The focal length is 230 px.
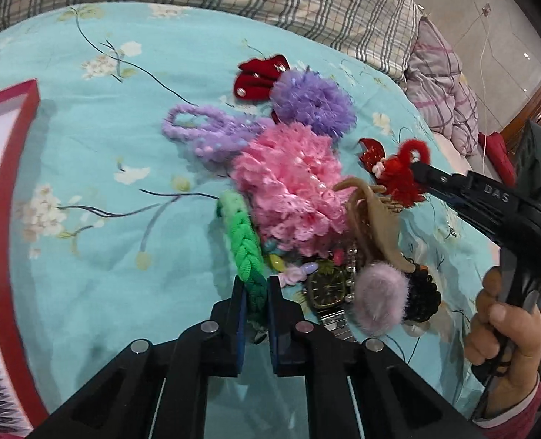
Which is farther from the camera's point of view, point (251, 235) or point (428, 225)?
point (428, 225)

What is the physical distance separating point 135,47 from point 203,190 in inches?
8.44

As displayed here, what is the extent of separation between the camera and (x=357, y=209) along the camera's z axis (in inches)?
4.53

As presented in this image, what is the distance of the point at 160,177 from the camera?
0.496 ft

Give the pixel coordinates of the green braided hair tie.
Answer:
[243,246]

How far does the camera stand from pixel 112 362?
0.168 feet

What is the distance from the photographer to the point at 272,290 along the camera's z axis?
0.337ft

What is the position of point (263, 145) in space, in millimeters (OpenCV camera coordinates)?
(-5, -52, 154)

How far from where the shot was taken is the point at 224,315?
0.087 metres

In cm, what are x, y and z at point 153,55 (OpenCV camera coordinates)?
(-12.9, -18.9, 18.6)

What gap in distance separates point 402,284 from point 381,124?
0.261 metres

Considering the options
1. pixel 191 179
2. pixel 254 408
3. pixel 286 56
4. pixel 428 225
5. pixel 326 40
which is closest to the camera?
pixel 254 408

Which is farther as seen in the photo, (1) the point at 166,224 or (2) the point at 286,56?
(2) the point at 286,56

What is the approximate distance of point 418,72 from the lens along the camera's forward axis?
1.560 feet

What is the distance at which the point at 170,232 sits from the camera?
0.451ft

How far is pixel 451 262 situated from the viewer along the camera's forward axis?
223mm

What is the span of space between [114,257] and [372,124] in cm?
32.8

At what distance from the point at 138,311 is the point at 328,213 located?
12.3 centimetres
